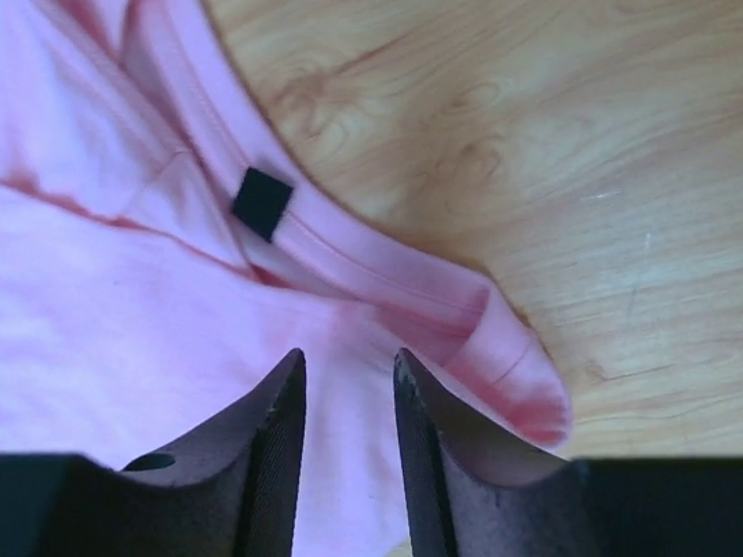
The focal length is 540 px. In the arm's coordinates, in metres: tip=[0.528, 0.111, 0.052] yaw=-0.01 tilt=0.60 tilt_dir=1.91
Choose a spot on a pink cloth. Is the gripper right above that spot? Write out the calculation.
Pink cloth: at (101, 306)
Spot straight below the gripper: (365, 334)
Gap right in the image: about -0.101 m
Gap up in the image: about -0.001 m
Image right, in the arm's axes = (cos(yaw), sin(yaw)) = (cos(-0.01), sin(-0.01)) = (1.000, -0.010)
Image up, in the arm's axes = (-sin(yaw), cos(yaw)) = (0.010, 1.000)
Move = gap right * image right + gap up * image up = -0.101 * (1.000, -0.010) + (-0.001) * (0.010, 1.000) = (-0.101, 0.000) m
Target = tip + move = (0.528, 0.111) + (-0.101, 0.000) = (0.427, 0.111) m
Distance to move = sqrt((-0.101)^2 + 0.000^2) = 0.101 m
Lined up (within 0.02 m)? 0.101 >= 0.02, so no
